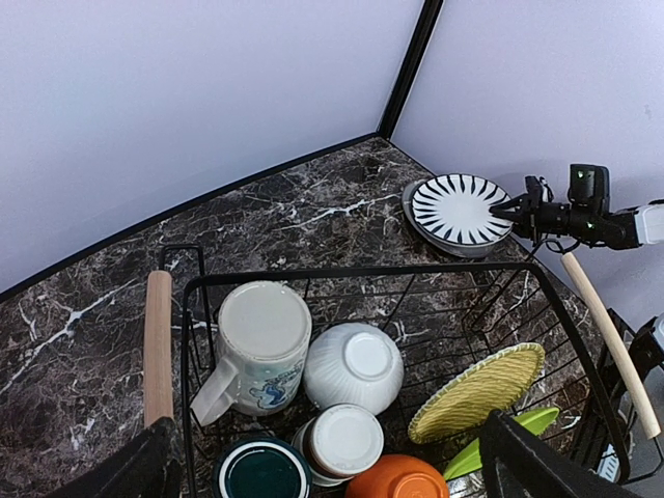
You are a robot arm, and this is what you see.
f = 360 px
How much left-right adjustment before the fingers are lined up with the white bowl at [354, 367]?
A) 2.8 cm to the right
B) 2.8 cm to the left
A

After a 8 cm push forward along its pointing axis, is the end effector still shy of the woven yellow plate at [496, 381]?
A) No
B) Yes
B

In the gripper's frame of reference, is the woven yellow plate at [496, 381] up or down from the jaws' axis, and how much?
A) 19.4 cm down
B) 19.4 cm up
A

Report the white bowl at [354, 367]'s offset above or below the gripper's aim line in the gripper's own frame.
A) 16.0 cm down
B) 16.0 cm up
A

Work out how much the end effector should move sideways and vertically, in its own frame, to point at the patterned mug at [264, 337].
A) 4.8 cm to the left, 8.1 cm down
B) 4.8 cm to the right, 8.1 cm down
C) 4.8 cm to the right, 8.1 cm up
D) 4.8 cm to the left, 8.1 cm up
A

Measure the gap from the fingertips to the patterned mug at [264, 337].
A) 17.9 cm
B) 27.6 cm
A

